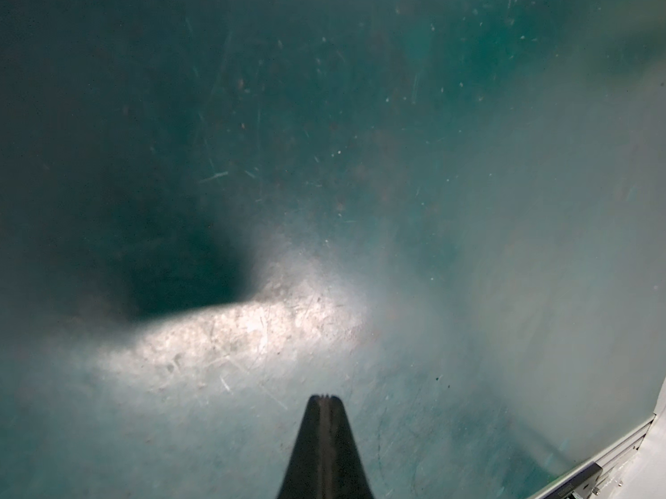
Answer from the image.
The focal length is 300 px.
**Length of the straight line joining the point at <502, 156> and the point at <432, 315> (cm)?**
Around 8.4 cm, point to point.

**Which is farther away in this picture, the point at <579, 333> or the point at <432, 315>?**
The point at <579, 333> is further away.

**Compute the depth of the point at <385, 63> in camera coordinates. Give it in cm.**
About 10.8 cm from the camera.

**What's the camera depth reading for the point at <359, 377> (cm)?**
The point at <359, 377> sits about 15.2 cm away.

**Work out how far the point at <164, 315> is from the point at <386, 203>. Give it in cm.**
approx 9.2 cm

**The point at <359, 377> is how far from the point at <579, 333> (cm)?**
Around 23.0 cm, point to point.

